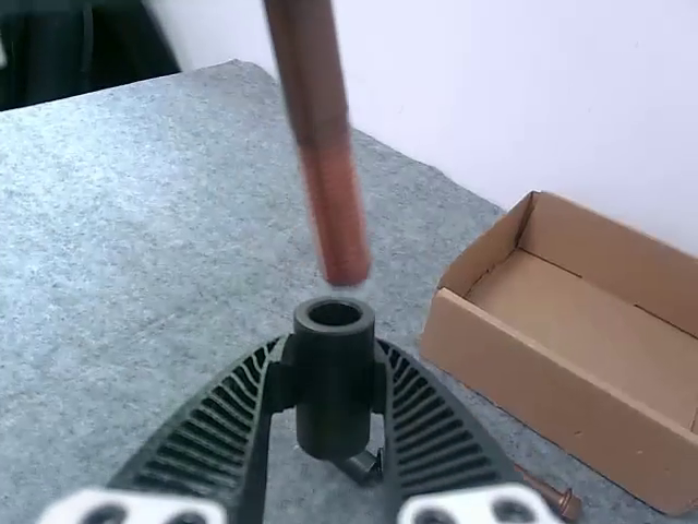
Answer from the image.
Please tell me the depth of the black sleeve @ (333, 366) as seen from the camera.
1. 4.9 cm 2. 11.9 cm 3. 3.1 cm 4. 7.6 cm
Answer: 2
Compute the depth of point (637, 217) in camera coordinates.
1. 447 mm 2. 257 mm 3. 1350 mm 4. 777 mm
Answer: 1
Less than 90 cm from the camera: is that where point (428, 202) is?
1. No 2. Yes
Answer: 2
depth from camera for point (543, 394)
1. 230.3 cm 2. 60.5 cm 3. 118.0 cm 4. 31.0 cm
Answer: 4
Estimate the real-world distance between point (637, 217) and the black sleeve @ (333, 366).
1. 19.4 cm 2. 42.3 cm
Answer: 2
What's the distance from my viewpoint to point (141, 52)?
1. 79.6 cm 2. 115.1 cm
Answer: 1
